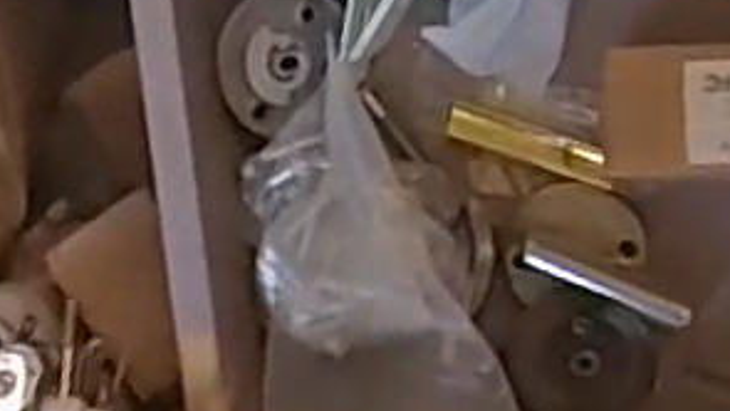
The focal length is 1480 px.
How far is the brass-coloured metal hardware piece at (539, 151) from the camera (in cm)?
62.2
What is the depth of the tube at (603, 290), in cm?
60.2
